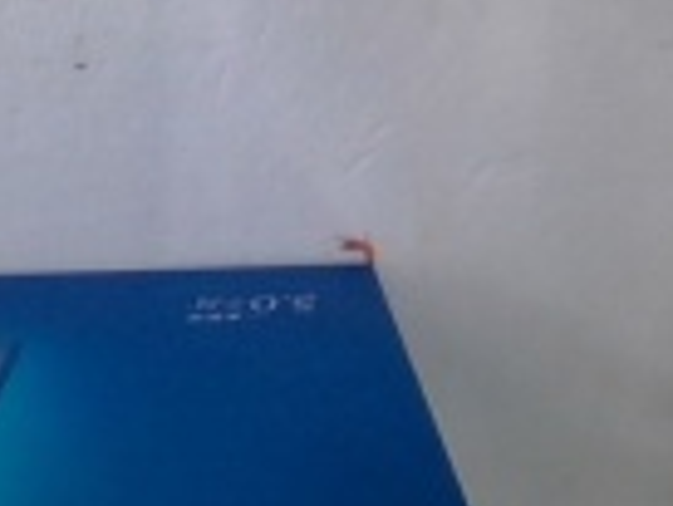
distant one of the spot at pixel (331, 341), the spot at pixel (606, 439): spot at pixel (606, 439)
the spot at pixel (488, 27) z distance from camera (mm): 286
foreground pick, the spot at pixel (90, 365) vs the spot at pixel (336, 144): spot at pixel (90, 365)
the spot at pixel (336, 130) camera distance (mm): 290
the spot at pixel (292, 22) observed depth (mm): 279
